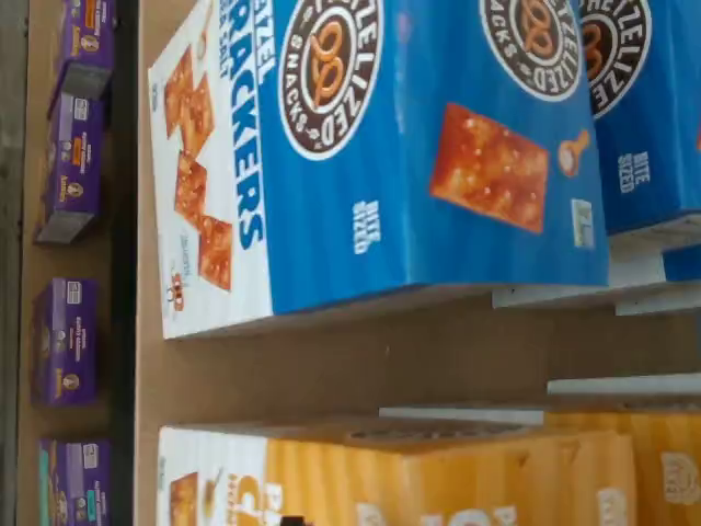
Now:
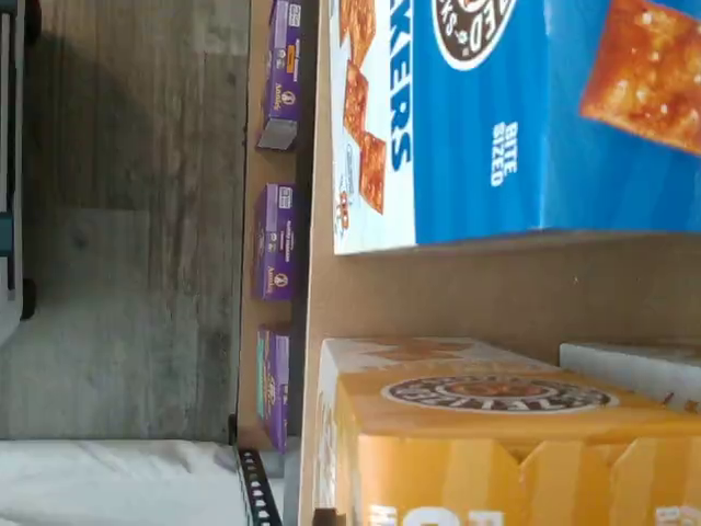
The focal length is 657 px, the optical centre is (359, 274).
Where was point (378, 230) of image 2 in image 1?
[224, 306]
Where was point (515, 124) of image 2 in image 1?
[375, 202]
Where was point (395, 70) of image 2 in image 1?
[241, 160]
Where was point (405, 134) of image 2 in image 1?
[256, 215]
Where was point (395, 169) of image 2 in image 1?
[245, 247]
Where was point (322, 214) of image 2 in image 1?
[149, 298]
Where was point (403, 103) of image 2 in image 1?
[252, 188]
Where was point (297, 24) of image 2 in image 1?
[84, 118]
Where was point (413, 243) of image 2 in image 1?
[268, 314]
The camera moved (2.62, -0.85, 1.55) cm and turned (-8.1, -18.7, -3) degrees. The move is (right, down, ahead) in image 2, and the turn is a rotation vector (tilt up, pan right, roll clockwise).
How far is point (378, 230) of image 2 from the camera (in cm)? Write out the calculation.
Match in image 1: (224, 306)
Lens distortion: small
With the camera's turn undone = (224, 306) rotated by (8.1, 18.7, 3) degrees = (442, 211)
Shift in x = 442 - 378 = 64 px
Pixels from centre = 442 - 359 = 83 px
Depth = (focal length * move right - pixels from centre * move ahead) / shift = (657 * 2.62 - 83 * 1.55) / 64 = (1721.34 - 128.65) / 64 = 1592.69 / 64 = 24.9 cm
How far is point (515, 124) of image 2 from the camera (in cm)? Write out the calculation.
Match in image 1: (375, 202)
Lens distortion: small
With the camera's turn undone = (375, 202) rotated by (8.1, 18.7, 3) degrees = (610, 104)
Shift in x = 610 - 515 = 95 px
Pixels from centre = 610 - 359 = 251 px
Depth = (focal length * move right - pixels from centre * move ahead) / shift = (657 * 2.62 - 251 * 1.55) / 95 = (1721.34 - 389.05) / 95 = 1332.29 / 95 = 14.0 cm
